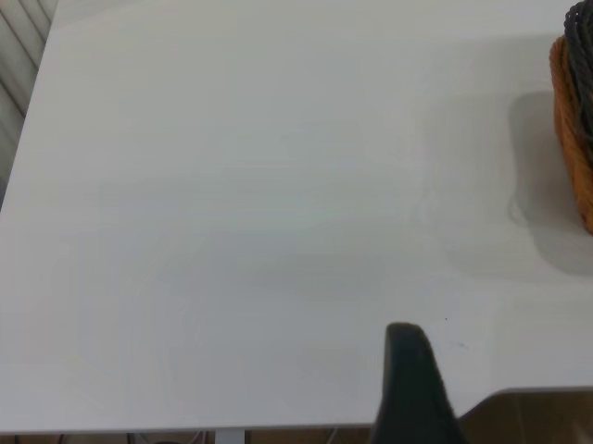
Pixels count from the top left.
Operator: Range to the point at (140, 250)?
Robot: 53.2cm
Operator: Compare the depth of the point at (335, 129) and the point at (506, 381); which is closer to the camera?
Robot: the point at (506, 381)
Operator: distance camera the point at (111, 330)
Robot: 49.8cm
